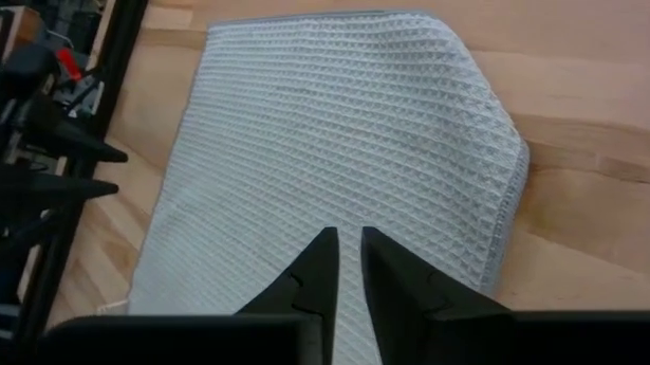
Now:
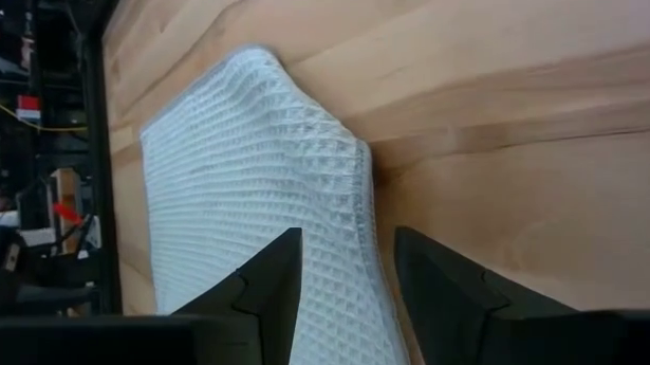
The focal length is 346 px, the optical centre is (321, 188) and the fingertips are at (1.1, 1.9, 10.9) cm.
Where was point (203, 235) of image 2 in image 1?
[271, 148]
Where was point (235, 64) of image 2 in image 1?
[407, 21]
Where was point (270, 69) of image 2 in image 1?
[460, 46]
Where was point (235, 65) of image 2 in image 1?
[406, 22]
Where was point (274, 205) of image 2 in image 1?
[387, 151]
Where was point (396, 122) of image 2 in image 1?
[552, 133]
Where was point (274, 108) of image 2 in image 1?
[454, 78]
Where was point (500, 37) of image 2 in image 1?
out of view
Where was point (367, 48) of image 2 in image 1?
[550, 69]
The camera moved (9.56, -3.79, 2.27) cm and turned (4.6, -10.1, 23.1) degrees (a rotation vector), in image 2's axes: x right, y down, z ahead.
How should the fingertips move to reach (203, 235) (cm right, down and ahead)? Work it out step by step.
Match in image 1: (271, 148)
Lens distortion: small
Corrected for the turn = (271, 148) rotated by (-4.6, 10.1, -23.1) degrees = (325, 186)
Shift in x = 325 - 203 = 122 px
Pixels from centre = 325 - 321 = 4 px
Depth = (focal length * move right - pixels from centre * move ahead) / shift = (346 * 9.56 - 4 * 2.27) / 122 = (3307.76 - 9.08) / 122 = 3298.68 / 122 = 27.0 cm
Right of the camera = (x - centre x) * depth / focal length = (203 - 321) * 27.0 / 346 = -9.2 cm
Down from the camera = (y - centre y) * depth / focal length = (235 - 188) * 27.0 / 346 = 3.7 cm
Offset = (right, down, depth) - fingertips = (-9.2, 3.7, 27.0) - (1.1, 1.9, 10.9) = (-10.3, 1.8, 16.1) cm
Between the fingers? no
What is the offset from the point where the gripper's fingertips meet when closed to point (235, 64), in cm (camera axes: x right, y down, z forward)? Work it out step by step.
Match in image 1: (407, 21)
Lens distortion: small
Corrected for the turn = (407, 21) rotated by (-4.6, 10.1, -23.1) degrees = (400, 15)
Shift in x = 400 - 235 = 165 px
Pixels from centre = 400 - 321 = 79 px
Depth = (focal length * move right - pixels from centre * move ahead) / shift = (346 * 9.56 - 79 * 2.27) / 165 = (3307.76 - 179.33) / 165 = 3128.43 / 165 = 19.0 cm
Right of the camera = (x - centre x) * depth / focal length = (235 - 321) * 19.0 / 346 = -4.7 cm
Down from the camera = (y - centre y) * depth / focal length = (64 - 188) * 19.0 / 346 = -6.8 cm
Offset = (right, down, depth) - fingertips = (-4.7, -6.8, 19.0) - (1.1, 1.9, 10.9) = (-5.8, -8.7, 8.1) cm
Between the fingers? no
